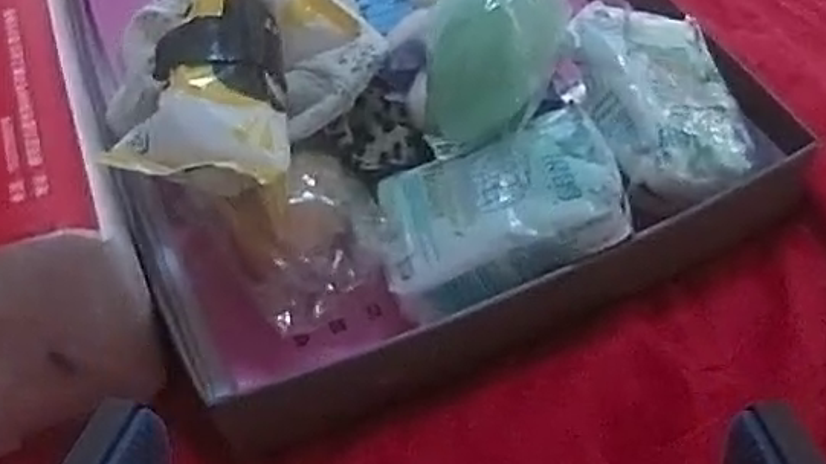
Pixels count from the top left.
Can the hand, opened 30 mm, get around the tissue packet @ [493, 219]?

No

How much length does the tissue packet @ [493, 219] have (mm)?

77 mm

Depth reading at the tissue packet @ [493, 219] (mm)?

287 mm

